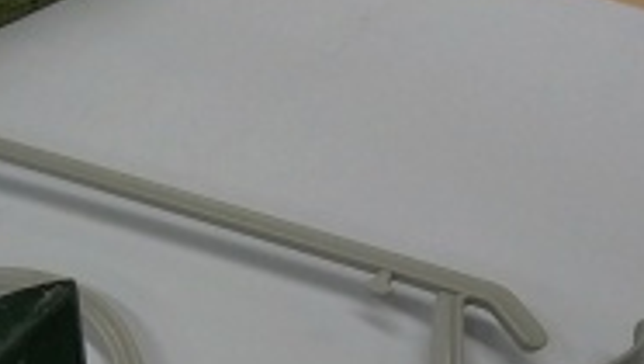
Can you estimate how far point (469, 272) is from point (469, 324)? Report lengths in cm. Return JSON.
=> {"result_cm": 2.6}
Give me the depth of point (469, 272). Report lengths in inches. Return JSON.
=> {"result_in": 11.2}
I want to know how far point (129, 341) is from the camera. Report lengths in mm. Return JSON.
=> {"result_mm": 265}
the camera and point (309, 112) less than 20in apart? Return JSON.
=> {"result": true}
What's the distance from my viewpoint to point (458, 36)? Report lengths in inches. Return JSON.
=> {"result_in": 16.5}
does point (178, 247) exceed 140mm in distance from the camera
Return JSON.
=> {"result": true}
